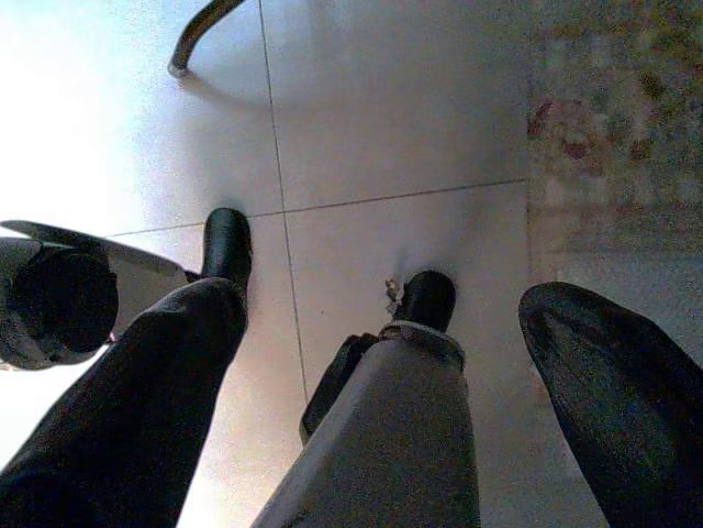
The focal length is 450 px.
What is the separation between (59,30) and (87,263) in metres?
0.529

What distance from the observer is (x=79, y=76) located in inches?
25.09

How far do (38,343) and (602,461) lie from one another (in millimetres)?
303

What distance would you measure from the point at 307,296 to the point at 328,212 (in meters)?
0.123

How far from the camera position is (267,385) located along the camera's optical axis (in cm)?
66.0

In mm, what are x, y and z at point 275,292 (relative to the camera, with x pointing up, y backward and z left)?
(-48, -643, 110)

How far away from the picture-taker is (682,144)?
0.556 metres

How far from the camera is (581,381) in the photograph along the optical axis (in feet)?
0.260

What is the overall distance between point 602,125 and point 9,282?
636 millimetres

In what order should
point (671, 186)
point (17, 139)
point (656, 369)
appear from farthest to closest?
point (17, 139) > point (671, 186) > point (656, 369)

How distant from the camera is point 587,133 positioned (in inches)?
22.62

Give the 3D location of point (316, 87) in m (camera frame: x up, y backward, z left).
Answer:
(0.231, -0.599, 0.047)

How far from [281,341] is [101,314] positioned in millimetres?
365

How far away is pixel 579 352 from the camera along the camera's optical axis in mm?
80

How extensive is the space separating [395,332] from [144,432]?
0.317 meters

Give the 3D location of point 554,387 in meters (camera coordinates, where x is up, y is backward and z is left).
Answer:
(-0.026, -0.088, -0.040)

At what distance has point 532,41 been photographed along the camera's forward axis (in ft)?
1.877

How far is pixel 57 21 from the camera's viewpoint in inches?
24.94

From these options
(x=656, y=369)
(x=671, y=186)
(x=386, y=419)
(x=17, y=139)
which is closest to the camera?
(x=656, y=369)

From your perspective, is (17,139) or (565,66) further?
(17,139)

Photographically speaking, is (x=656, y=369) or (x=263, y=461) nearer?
(x=656, y=369)

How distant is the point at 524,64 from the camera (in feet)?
1.888

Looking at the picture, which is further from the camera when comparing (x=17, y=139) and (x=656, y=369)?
(x=17, y=139)
